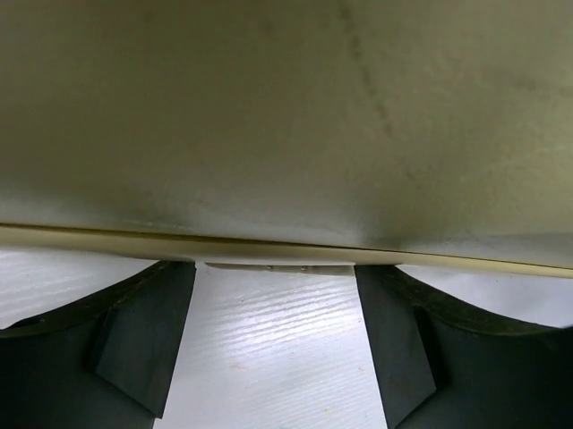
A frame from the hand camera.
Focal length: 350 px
* **the surface at (443, 368) z-depth:** 0.070 m
* **estimated 3D distance, the surface at (55, 332) to the surface at (396, 353):** 0.085 m
* **point-to-point distance the surface at (443, 368)–the surface at (130, 385):** 0.078 m
* **measured depth of the surface at (130, 385):** 0.093 m
